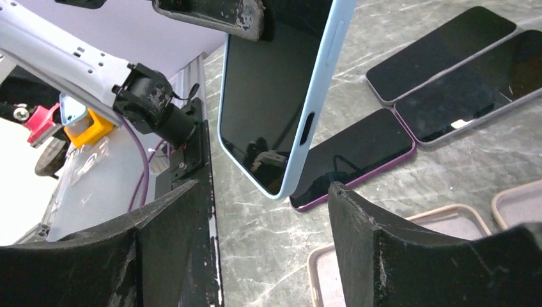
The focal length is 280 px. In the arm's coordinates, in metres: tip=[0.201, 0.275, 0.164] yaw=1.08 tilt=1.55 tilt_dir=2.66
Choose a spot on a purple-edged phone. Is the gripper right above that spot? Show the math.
Purple-edged phone: at (373, 145)
Going straight down, the gripper lands at: (276, 196)
Offset right in the picture ≈ 0.042 m
Offset up in the picture ≈ 0.113 m
Picture right, in the arm's axes = (cos(yaw), sin(yaw)) = (cos(1.08), sin(1.08)) = (0.471, 0.882)
Picture up, in the arm's axes = (-sin(yaw), cos(yaw)) = (-0.882, 0.471)
Move = offset right × picture right + offset up × picture up = 0.042 × (0.471, 0.882) + 0.113 × (-0.882, 0.471) = (-0.080, 0.090) m
New position = tip + move = (0.201, 0.275) + (-0.080, 0.090) = (0.121, 0.365) m
Distance to move = √((-0.080)² + 0.090²) = 0.120 m
Lined up (within 0.02 m)? 0.120 ≥ 0.02, so no
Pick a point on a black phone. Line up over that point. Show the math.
Black phone: at (479, 28)
Going straight down, the gripper lands at: (276, 196)
Offset right in the picture ≈ 0.183 m
Offset up in the picture ≈ 0.217 m
Picture right, in the arm's axes = (cos(yaw), sin(yaw)) = (cos(1.08), sin(1.08)) = (0.471, 0.882)
Picture up, in the arm's axes = (-sin(yaw), cos(yaw)) = (-0.882, 0.471)
Move = offset right × picture right + offset up × picture up = 0.183 × (0.471, 0.882) + 0.217 × (-0.882, 0.471) = (-0.105, 0.264) m
New position = tip + move = (0.201, 0.275) + (-0.105, 0.264) = (0.096, 0.539) m
Distance to move = √((-0.105)² + 0.264²) = 0.284 m
Lined up before moving (within 0.02 m)? 0.284 ≥ 0.02, so no
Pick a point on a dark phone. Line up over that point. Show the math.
Dark phone: at (488, 86)
Going straight down, the gripper lands at: (276, 196)
Offset right in the picture ≈ 0.159 m
Offset up in the picture ≈ 0.137 m
Picture right, in the arm's axes = (cos(yaw), sin(yaw)) = (cos(1.08), sin(1.08)) = (0.471, 0.882)
Picture up, in the arm's axes = (-sin(yaw), cos(yaw)) = (-0.882, 0.471)
Move = offset right × picture right + offset up × picture up = 0.159 × (0.471, 0.882) + 0.137 × (-0.882, 0.471) = (-0.046, 0.205) m
New position = tip + move = (0.201, 0.275) + (-0.046, 0.205) = (0.155, 0.480) m
Distance to move = √((-0.046)² + 0.205²) = 0.210 m
Lined up before moving (within 0.02 m)? 0.210 ≥ 0.02, so no
